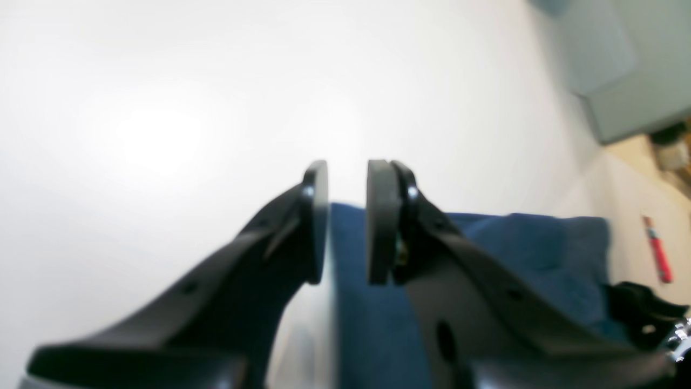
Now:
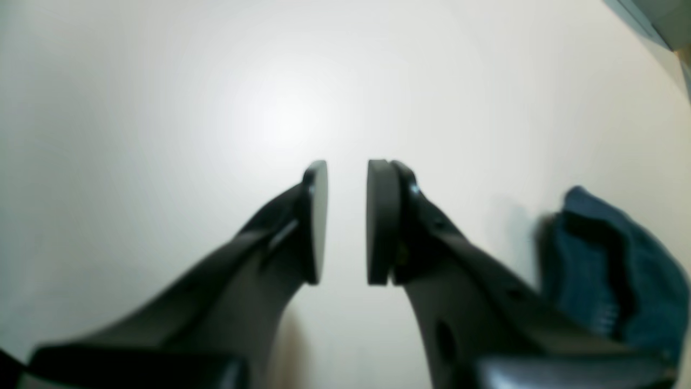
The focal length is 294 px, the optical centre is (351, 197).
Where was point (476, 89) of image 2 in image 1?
[247, 40]
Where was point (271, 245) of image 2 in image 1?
on the gripper
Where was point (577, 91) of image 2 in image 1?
[393, 18]
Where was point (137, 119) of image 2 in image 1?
out of view
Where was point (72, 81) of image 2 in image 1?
out of view
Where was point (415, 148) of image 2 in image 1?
[143, 152]
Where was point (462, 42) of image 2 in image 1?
out of view
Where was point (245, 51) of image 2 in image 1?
out of view
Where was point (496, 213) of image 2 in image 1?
hidden
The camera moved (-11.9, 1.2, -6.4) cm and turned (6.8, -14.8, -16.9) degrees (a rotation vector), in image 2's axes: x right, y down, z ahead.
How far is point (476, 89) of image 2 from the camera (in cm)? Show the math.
Same point in image 1: (247, 40)
Lens distortion: small
Without the rotation = (247, 40) rotated by (-6.8, 14.8, 16.9) degrees = (369, 76)
Shift in x = 369 − 476 = -107 px
Pixels from centre = 369 − 351 = 18 px
Depth = (focal length × move right − pixels from centre × move ahead) ÷ shift = (294 × (-11.9) − 18 × (-6.4)) ÷ (-107) = (-3498.6 − (-115.2)) ÷ (-107) = -3383.4 ÷ (-107) = 31.6 cm
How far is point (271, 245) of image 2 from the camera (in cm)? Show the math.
Same point in image 1: it moves with the camera, so can't triangulate
Estimated depth ≈ 7.7 cm
